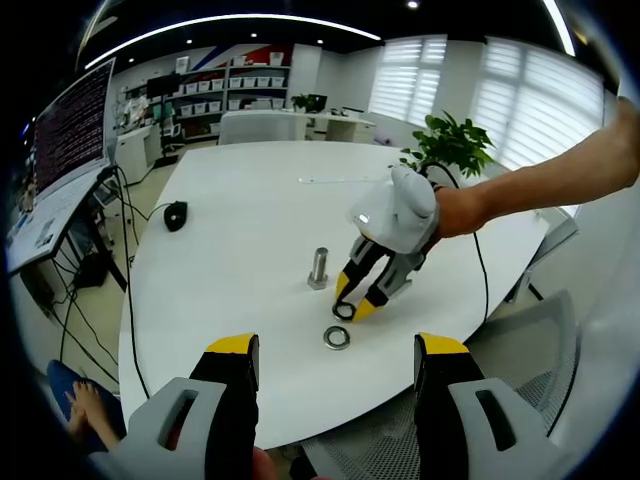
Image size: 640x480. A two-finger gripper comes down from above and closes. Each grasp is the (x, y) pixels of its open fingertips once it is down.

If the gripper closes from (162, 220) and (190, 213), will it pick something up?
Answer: Yes

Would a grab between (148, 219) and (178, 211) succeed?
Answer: No

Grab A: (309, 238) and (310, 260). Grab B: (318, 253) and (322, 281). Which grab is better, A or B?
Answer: B

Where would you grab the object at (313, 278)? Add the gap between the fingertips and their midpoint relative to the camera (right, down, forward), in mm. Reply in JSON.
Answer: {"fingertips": [[309, 266], [330, 269]], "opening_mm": 31, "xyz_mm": [-14, 34, 313]}

